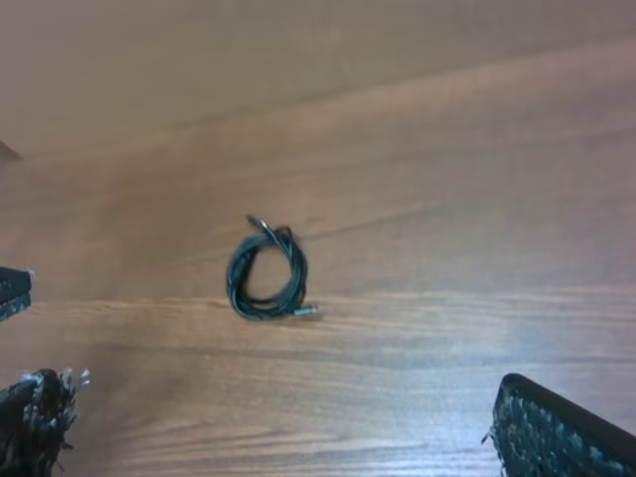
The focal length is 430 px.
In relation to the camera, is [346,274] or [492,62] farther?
[492,62]

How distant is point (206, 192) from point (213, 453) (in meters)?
0.405

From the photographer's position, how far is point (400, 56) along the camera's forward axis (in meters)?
0.673

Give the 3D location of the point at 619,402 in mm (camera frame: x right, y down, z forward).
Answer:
(274, 149, 409)

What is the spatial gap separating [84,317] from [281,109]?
48.5 cm

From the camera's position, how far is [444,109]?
0.646m

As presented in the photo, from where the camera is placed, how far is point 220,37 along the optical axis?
0.668 m

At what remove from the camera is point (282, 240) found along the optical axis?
0.596 meters

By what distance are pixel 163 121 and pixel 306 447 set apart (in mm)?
663

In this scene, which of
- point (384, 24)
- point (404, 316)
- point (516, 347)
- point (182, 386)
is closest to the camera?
point (516, 347)

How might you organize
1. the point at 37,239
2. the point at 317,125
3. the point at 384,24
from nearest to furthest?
the point at 384,24 < the point at 317,125 < the point at 37,239

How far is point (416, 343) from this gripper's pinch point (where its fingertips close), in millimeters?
420

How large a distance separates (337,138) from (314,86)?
119mm

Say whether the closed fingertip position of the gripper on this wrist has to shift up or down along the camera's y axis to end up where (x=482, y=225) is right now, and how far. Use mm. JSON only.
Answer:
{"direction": "up", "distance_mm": 50}

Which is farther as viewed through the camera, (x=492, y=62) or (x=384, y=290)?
(x=492, y=62)

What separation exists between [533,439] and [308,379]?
44.4 centimetres

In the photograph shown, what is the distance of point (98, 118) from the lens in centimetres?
84.8

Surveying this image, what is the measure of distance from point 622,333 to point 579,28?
429 millimetres

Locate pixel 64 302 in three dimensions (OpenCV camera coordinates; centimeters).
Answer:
(-42.9, 10.9, 69.5)

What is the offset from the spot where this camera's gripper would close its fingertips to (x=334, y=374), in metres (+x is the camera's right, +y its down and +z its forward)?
(0.025, 0.123, 0.405)

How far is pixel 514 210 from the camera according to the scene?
53.4 centimetres

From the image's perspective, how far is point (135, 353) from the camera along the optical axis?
0.599 metres

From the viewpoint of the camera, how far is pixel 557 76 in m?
0.615

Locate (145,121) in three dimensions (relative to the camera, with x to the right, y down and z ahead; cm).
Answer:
(-34.8, -23.6, 84.0)

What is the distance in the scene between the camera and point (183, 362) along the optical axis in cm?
56.7

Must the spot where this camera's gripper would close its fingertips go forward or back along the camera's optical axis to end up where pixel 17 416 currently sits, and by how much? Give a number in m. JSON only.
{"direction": "back", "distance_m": 0.025}

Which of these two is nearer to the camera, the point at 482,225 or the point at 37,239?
the point at 482,225
